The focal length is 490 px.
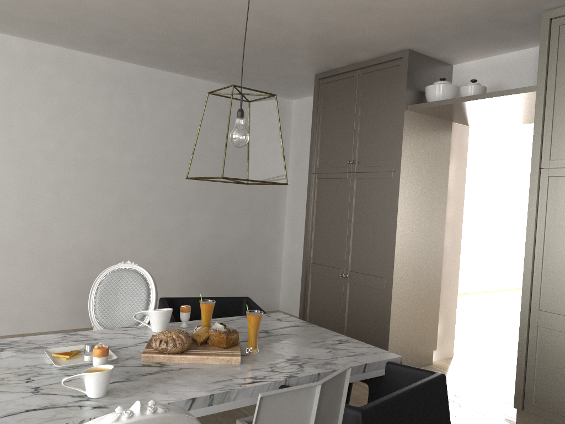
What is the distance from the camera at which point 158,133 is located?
4594 millimetres

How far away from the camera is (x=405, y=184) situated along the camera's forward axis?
3.58 m

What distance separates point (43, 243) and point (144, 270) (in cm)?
188

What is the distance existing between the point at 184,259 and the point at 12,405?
11.4ft

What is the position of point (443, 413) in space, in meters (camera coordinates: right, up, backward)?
(0.59, -0.74, -1.80)

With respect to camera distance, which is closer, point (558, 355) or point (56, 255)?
point (558, 355)

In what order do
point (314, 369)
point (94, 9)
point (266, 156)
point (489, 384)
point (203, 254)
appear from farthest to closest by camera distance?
1. point (203, 254)
2. point (489, 384)
3. point (94, 9)
4. point (266, 156)
5. point (314, 369)

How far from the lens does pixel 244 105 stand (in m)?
5.13

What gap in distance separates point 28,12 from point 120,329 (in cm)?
239

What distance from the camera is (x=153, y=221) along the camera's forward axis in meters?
4.61

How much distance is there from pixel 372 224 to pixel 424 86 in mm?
1105

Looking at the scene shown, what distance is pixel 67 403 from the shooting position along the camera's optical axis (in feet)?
4.56

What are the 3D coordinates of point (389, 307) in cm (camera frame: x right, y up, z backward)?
(78, -69, -356)

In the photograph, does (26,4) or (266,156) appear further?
(26,4)

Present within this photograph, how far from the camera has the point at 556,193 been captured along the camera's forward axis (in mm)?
2693

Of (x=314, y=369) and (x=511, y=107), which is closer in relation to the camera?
(x=314, y=369)

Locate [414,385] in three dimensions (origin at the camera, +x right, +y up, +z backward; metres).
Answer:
(0.46, -0.60, -1.70)

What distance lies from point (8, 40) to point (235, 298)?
276 cm

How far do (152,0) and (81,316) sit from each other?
2.72 metres

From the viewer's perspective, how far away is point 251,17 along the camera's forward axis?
124 inches

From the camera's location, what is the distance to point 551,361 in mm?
2676

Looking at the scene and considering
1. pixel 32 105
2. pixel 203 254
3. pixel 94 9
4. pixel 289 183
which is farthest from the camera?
pixel 289 183

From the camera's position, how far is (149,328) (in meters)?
2.24
